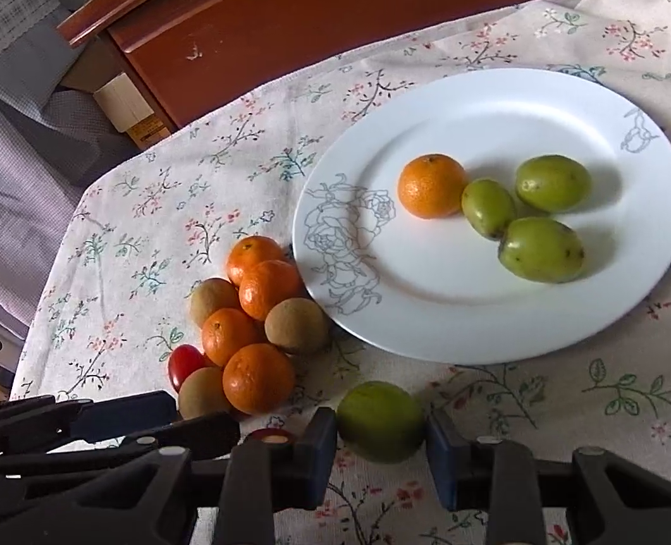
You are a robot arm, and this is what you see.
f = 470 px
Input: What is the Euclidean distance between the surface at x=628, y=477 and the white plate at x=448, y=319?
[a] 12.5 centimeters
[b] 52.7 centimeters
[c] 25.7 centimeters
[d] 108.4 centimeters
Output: a
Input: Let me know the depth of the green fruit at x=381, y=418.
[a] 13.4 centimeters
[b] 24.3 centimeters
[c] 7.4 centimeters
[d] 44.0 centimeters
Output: a
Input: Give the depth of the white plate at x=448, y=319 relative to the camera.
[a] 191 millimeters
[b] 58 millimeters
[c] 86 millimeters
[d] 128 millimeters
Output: a
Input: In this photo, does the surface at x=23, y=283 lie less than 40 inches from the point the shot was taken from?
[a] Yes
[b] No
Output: a
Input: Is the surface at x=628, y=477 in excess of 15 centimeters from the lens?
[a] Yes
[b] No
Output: b
